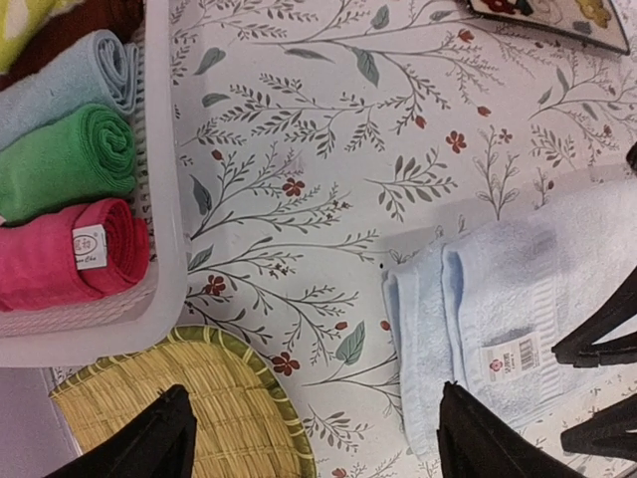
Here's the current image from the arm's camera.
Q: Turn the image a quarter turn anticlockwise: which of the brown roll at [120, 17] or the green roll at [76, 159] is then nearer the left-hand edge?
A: the brown roll
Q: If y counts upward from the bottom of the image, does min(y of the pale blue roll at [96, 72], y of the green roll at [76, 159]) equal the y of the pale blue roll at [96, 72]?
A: no
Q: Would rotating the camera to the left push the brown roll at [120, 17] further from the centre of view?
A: no
